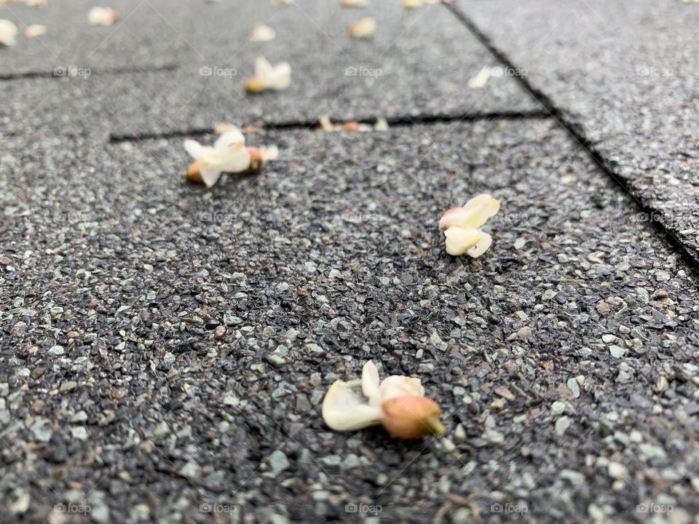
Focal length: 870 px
1. Next: overall length of the scattered blossom debris @ 381,405.
About 0.016 m.
